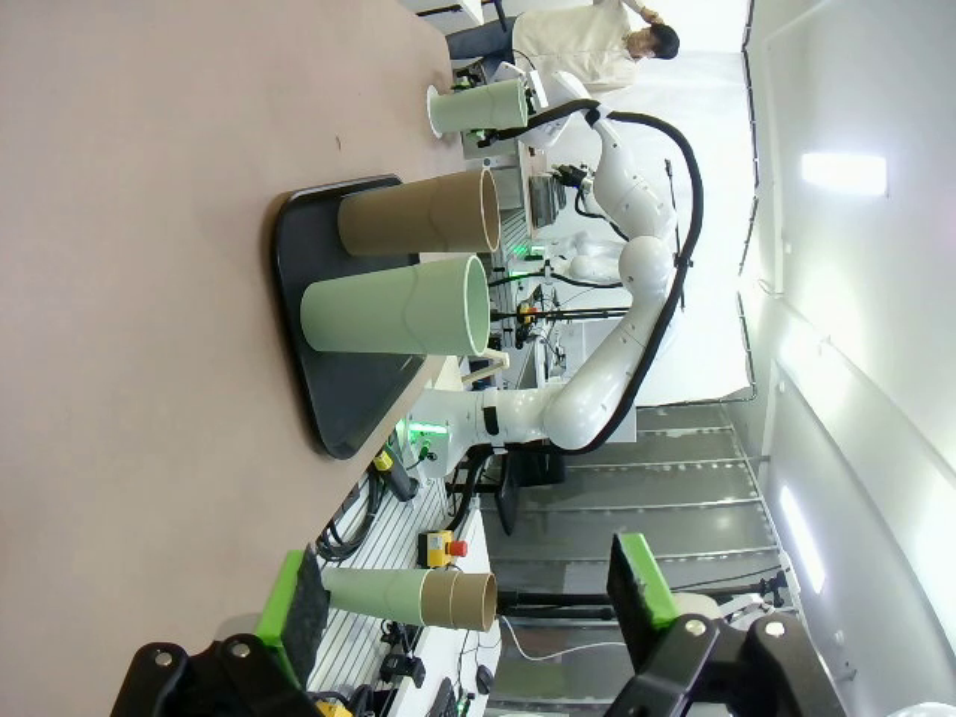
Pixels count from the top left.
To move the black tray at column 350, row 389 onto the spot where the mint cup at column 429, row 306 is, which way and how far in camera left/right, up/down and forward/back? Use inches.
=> right by 4.1 inches, up by 2.8 inches, back by 7.1 inches
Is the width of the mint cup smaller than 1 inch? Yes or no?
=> no
